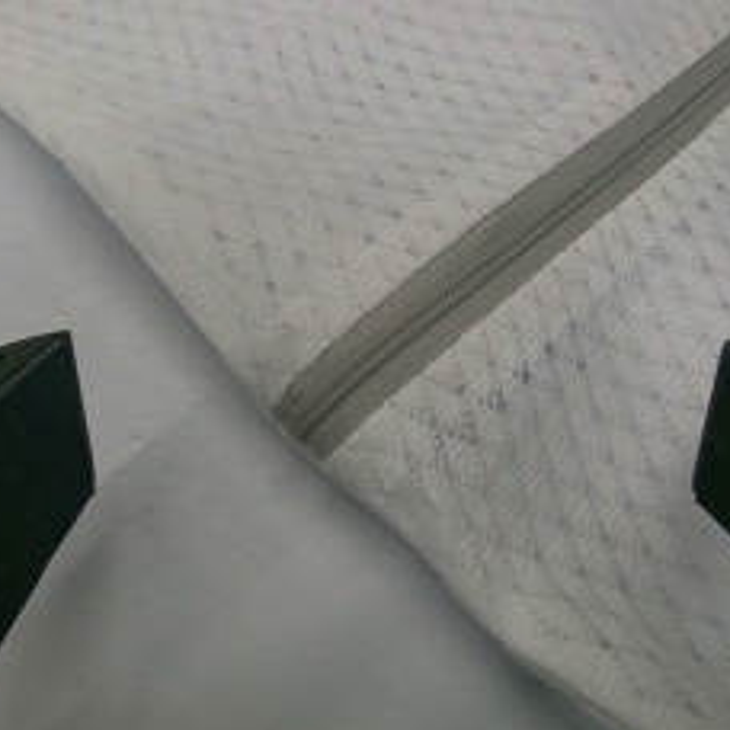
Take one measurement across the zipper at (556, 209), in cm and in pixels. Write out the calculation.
True span: about 1.4 cm
Edge pixels: (534, 183), (578, 234)
Span in pixels = sqrt((578 - 534)^2 + (234 - 183)^2) = 67 px
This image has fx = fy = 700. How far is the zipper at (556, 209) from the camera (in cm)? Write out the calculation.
Distance from the camera = focal length * true span / span in pixels = 700 * 1.4 / 67 = 14.6 cm
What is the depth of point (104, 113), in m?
0.143
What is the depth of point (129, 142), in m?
0.140
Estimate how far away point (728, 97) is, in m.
0.151
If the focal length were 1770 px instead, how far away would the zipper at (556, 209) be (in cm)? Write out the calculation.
Distance from the camera = focal length * true span / span in pixels = 1770 * 1.4 / 67 = 37.0 cm
